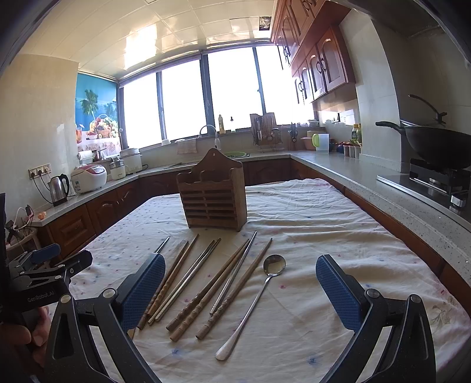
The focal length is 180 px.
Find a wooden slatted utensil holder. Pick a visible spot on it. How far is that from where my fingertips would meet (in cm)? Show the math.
Where the fingertips would meet: at (240, 252), depth: about 12.9 cm
Wooden slatted utensil holder: at (211, 190), depth: about 39.3 cm
Ahead = object depth - fingertip depth = 39.3 - 12.9 = 26.4 cm
Right of the fingertips: about -6.1 cm
Down from the fingertips: about -6.2 cm
Distance = sqrt(ahead^2 + right^2 + down^2) = sqrt(26.4^2 + (-6.1)^2 + (-6.2)^2) = 27.8 cm
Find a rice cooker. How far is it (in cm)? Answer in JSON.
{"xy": [87, 177], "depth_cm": 102.6}
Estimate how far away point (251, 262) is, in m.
0.292
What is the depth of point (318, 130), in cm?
184.6
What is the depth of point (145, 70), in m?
1.804
